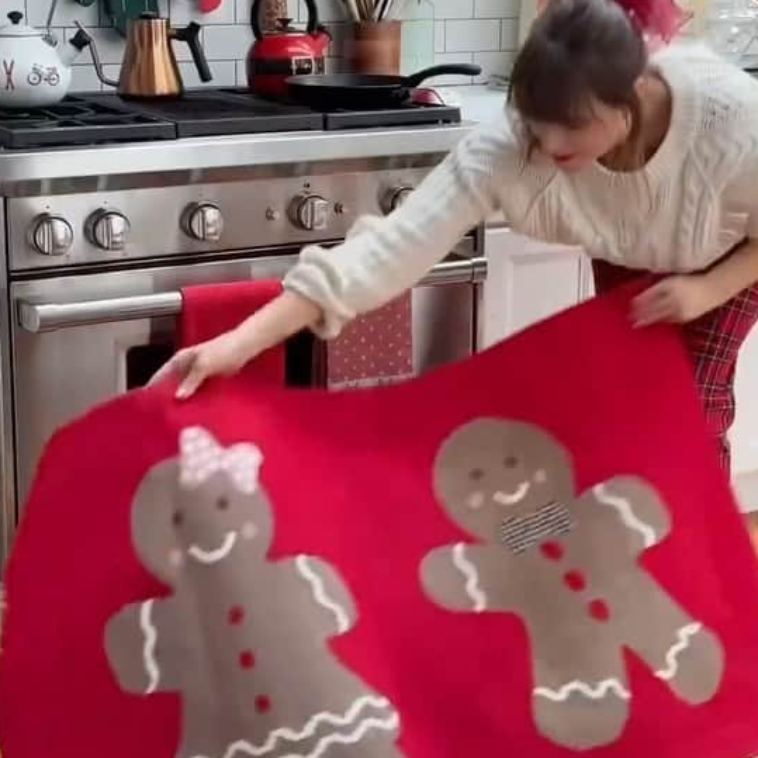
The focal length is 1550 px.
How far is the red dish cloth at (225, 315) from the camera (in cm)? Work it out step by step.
Edge pixels: (178, 348), (284, 348)
True span ≈ 17.6 cm
Span in the image = 284 - 178 = 106 px
Distance from the camera = focal length * true span / span in the image = 1550 * 17.6 / 106 = 257.4 cm
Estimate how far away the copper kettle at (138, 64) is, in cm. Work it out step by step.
Edge pixels: (75, 52), (200, 28)
True span ≈ 24.6 cm
Span in the image = sqrt((200 - 75)^2 + (52 - 28)^2) = 127 px
Distance from the camera = focal length * true span / span in the image = 1550 * 24.6 / 127 = 300.2 cm
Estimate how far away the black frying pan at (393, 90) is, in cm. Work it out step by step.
Edge pixels: (283, 92), (480, 74)
True span ≈ 37.4 cm
Span in the image = sqrt((480 - 283)^2 + (92 - 74)^2) = 198 px
Distance from the camera = focal length * true span / span in the image = 1550 * 37.4 / 198 = 292.8 cm
